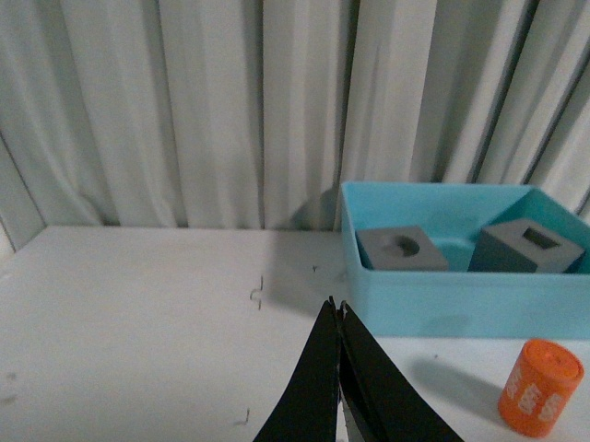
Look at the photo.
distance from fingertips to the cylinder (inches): 12
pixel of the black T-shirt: can't see any black T-shirt
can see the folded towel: no
